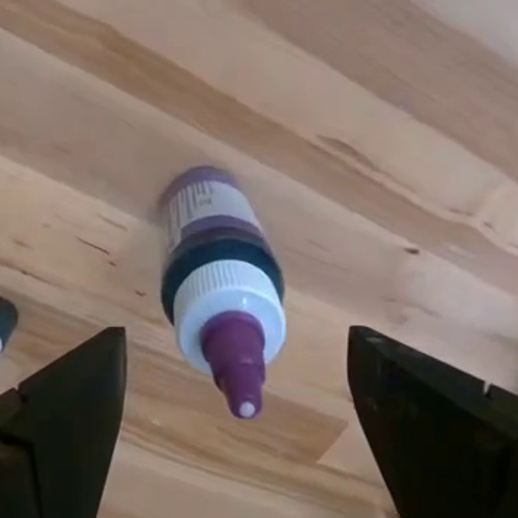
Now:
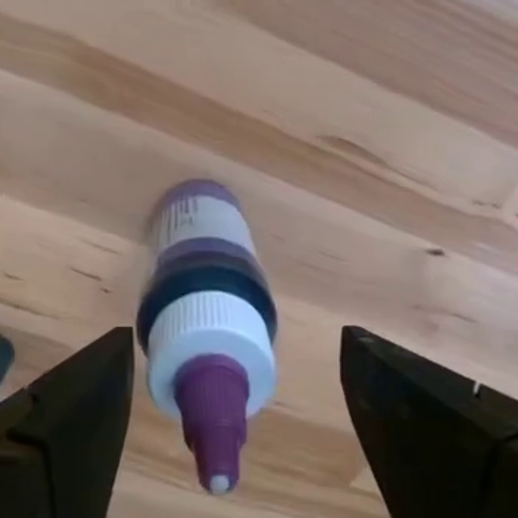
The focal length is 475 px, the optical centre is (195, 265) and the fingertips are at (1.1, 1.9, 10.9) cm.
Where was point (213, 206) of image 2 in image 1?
[227, 190]
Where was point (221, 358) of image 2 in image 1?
[243, 314]
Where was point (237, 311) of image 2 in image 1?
[256, 277]
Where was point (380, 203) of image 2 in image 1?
[367, 202]
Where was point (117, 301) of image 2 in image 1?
[123, 275]
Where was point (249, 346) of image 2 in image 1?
[267, 306]
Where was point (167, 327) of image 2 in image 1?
[194, 287]
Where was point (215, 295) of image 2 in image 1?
[238, 263]
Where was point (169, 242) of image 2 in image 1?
[191, 218]
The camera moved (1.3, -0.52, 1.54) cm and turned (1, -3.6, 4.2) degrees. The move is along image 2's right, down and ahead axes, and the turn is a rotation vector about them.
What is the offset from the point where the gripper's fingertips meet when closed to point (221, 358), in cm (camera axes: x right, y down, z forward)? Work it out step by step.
In image 1: (243, 314)
Lens distortion: small
With the camera's turn undone = (243, 314) rotated by (-1, 3.6, -4.2) degrees = (277, 318)
Parallax in x = 277 - 221 = 56 px
Pixels from centre = 277 - 195 = 82 px
Depth = (focal length * move right - pixels from centre * move ahead) / parallax = (475 * 1.3 - 82 * 1.54) / 56 = (617.5 - 126.28) / 56 = 491.22 / 56 = 8.8 cm
Right of the camera = (x - centre x) * depth / focal length = (221 - 195) * 8.8 / 475 = 0.5 cm
Down from the camera = (y - centre y) * depth / focal length = (358 - 265) * 8.8 / 475 = 1.7 cm
Offset = (right, down, depth) - fingertips = (0.5, 1.7, 8.8) - (1.1, 1.9, 10.9) = (-0.6, -0.2, -2.1) cm
If I closed now, would that point be between the fingertips? yes
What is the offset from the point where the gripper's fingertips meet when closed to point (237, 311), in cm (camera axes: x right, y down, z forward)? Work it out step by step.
In image 1: (256, 277)
Lens distortion: small
With the camera's turn undone = (256, 277) rotated by (-1, 3.6, -4.2) degrees = (288, 280)
Parallax in x = 288 - 237 = 51 px
Pixels from centre = 288 - 195 = 93 px
Depth = (focal length * move right - pixels from centre * move ahead) / parallax = (475 * 1.3 - 93 * 1.54) / 51 = (617.5 - 143.22) / 51 = 474.28 / 51 = 9.3 cm
Right of the camera = (x - centre x) * depth / focal length = (237 - 195) * 9.3 / 475 = 0.8 cm
Down from the camera = (y - centre y) * depth / focal length = (311 - 265) * 9.3 / 475 = 0.9 cm
Offset = (right, down, depth) - fingertips = (0.8, 0.9, 9.3) - (1.1, 1.9, 10.9) = (-0.3, -1.0, -1.6) cm
If I closed now, would that point be between the fingertips? maybe
